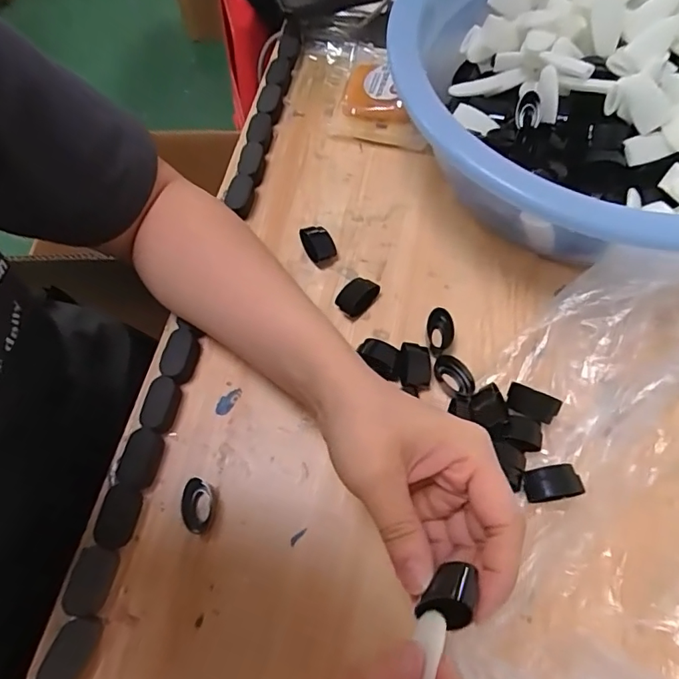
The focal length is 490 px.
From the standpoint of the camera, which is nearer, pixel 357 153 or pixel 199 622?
pixel 199 622

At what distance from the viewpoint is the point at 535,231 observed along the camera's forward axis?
1.180ft

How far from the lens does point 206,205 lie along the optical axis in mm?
346

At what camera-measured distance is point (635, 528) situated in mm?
314

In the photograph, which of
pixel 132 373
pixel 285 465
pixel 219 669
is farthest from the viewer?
pixel 132 373

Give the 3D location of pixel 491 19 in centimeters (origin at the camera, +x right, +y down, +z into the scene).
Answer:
(13.3, -28.1, 43.2)

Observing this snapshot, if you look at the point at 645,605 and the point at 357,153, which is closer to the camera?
the point at 645,605

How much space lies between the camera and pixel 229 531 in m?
0.317

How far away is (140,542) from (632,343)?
35.5 centimetres

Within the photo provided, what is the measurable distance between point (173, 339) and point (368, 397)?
0.184 meters

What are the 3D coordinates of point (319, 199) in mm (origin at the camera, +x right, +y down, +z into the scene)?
(-18, -124, 433)

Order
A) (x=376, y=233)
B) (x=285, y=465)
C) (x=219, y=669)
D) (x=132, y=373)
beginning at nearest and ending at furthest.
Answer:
(x=219, y=669) → (x=285, y=465) → (x=376, y=233) → (x=132, y=373)

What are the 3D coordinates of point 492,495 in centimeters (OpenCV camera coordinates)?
(6.5, 6.7, 21.0)

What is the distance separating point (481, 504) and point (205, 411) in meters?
0.213

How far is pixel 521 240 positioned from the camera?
0.387 metres

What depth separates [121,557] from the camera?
1.022ft

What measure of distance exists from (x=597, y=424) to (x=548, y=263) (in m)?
0.138

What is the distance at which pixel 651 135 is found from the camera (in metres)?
0.395

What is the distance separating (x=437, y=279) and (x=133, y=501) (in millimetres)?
273

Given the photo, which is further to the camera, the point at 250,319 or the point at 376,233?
the point at 376,233

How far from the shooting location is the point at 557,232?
1.131 feet

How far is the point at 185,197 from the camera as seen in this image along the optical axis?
1.134ft

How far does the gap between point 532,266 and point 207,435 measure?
284mm
